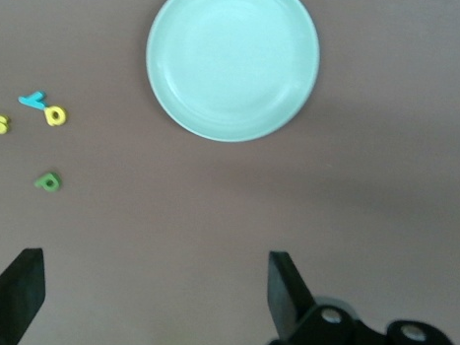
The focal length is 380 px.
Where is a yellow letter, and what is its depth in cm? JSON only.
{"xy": [56, 114], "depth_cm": 50.8}
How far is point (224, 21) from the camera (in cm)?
45.3
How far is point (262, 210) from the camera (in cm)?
52.6
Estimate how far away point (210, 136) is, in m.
0.48
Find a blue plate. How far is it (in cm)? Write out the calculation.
Pixel: (233, 54)
Edge pixels: (147, 56), (318, 56)
Size in pixels = 318 - 147 = 171 px
Real size ≈ 20.0 cm
Depth = focal length × real size / size in pixels = 380 × 20.0 / 171 = 44.4 cm
